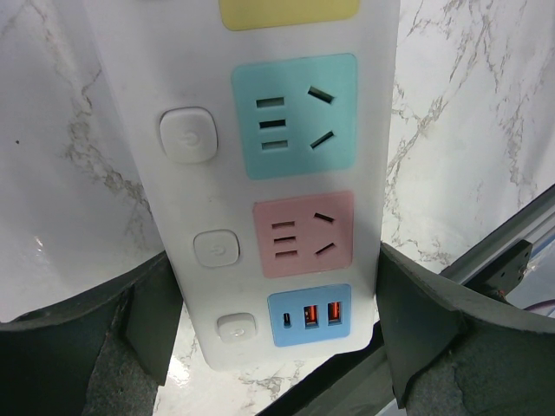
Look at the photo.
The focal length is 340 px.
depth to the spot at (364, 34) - 0.087 m
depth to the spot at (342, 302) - 0.137 m
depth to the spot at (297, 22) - 0.083 m
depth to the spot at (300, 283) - 0.129 m
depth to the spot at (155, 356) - 0.111 m
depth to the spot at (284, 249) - 0.119 m
